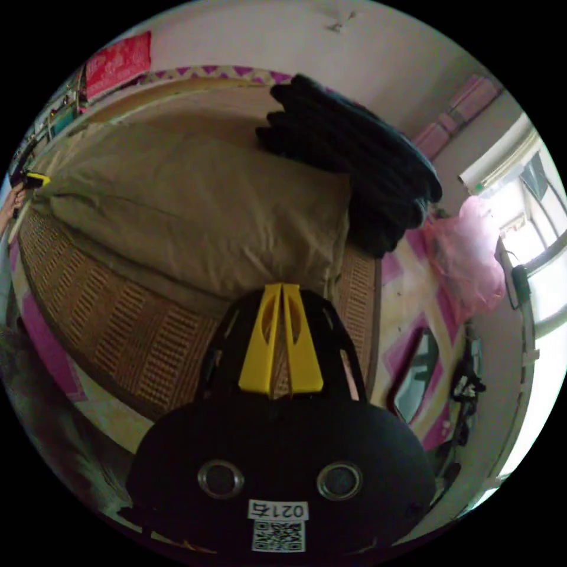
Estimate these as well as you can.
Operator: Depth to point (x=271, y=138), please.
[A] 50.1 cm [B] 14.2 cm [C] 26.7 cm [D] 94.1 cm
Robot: C
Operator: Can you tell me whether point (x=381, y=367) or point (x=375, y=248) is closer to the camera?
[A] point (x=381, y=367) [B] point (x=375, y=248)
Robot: A
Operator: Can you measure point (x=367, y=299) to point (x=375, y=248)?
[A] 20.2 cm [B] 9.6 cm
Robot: B
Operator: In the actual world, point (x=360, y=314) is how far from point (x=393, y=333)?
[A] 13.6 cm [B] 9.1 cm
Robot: B
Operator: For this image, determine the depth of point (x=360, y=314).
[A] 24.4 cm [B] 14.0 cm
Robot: A
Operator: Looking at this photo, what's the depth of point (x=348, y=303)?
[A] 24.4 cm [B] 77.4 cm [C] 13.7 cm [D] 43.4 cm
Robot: A
